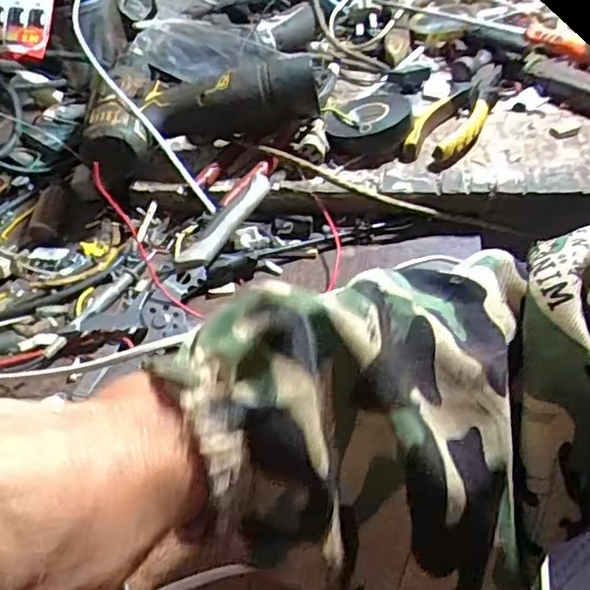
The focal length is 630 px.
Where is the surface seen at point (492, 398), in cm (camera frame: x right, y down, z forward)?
(8.4, 4.4, 26.9)

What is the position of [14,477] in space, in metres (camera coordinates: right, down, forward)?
(-0.073, 0.047, 0.164)

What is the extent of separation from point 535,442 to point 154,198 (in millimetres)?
360

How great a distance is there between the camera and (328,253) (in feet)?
1.644

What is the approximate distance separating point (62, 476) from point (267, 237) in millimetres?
355

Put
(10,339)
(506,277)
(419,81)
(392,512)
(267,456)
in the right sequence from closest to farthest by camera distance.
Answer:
(267,456), (392,512), (506,277), (10,339), (419,81)

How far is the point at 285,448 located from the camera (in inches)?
8.14

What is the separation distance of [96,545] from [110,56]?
66.4 centimetres

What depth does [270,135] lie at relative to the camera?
1.801 ft

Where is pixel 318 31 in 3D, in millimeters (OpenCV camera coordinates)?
(26, -297, 713)

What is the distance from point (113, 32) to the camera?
71.5 cm

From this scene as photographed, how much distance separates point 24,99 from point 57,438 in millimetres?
561

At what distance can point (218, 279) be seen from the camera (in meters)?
0.474

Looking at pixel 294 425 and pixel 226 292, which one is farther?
pixel 226 292

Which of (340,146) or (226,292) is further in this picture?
(340,146)

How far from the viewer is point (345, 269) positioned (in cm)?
49.6

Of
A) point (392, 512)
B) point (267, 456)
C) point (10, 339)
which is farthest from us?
point (10, 339)

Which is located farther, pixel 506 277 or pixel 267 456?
pixel 506 277

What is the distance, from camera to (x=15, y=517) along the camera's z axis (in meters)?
0.159

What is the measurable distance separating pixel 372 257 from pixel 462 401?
24.9cm

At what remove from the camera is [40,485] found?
0.167m

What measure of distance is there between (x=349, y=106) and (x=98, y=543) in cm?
46.9

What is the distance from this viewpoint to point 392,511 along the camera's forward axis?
0.827 feet
